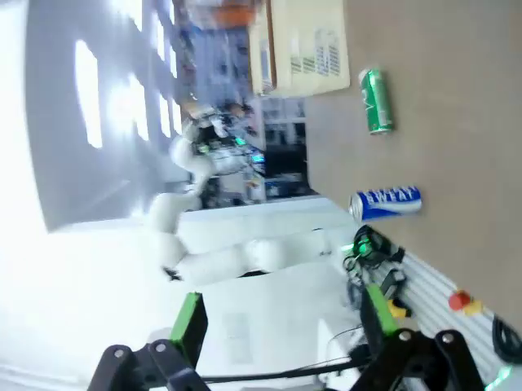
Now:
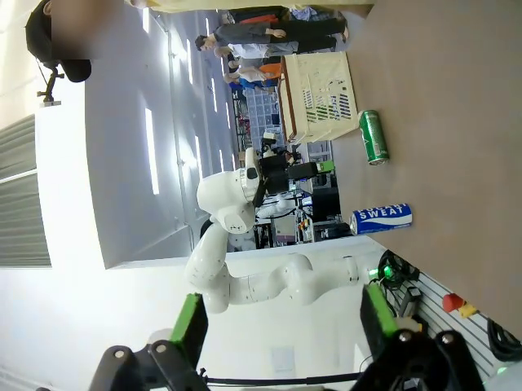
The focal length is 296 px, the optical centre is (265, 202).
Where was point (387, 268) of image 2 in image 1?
[362, 245]
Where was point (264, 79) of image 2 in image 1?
[217, 28]
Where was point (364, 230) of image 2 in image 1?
[369, 216]
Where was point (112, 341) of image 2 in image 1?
[59, 312]
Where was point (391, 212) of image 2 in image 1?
[401, 197]
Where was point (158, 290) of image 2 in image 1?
[102, 255]
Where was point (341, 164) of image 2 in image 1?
[316, 125]
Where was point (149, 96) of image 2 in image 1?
[95, 43]
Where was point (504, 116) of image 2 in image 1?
out of view
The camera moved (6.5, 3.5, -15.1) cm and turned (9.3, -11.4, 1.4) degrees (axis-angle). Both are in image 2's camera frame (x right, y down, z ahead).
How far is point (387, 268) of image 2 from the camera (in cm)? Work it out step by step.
In image 1: (362, 245)
Lens distortion: too large to triangulate
Estimated depth ~ 92.0 cm
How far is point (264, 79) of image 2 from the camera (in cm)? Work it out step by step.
In image 1: (217, 28)
Lens distortion: too large to triangulate
Estimated depth ~ 432.6 cm
